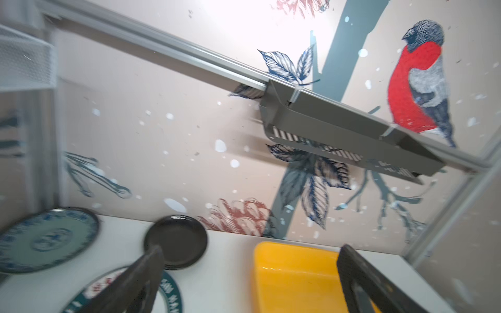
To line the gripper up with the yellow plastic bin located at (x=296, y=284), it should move 12 centimeters right and 39 centimeters down.
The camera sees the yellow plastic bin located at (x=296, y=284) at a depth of 44 centimeters.
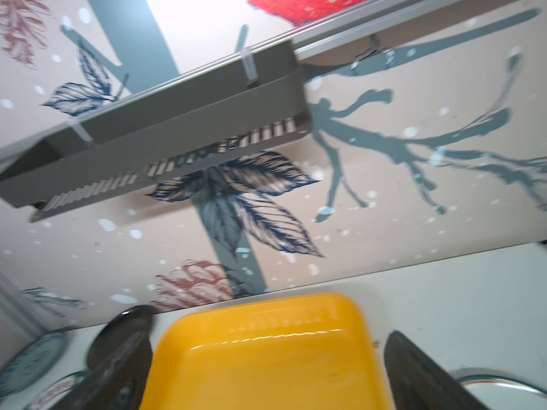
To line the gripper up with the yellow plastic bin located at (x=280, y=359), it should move 2 centimeters right and 30 centimeters down.
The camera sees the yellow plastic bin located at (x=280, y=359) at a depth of 39 centimeters.
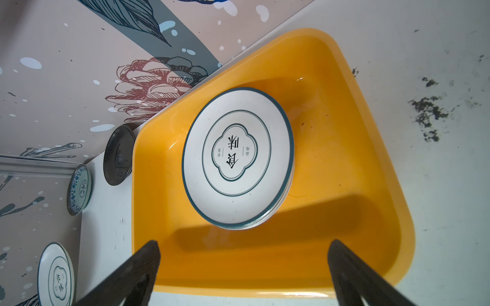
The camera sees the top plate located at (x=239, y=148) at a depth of 25 centimeters.
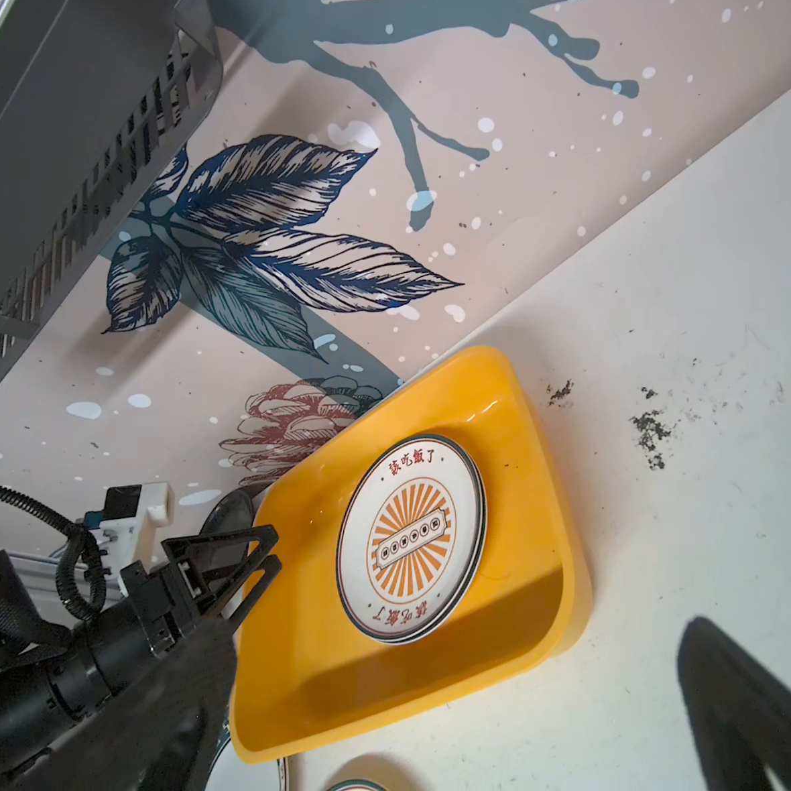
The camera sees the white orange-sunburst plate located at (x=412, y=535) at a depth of 43 centimeters.
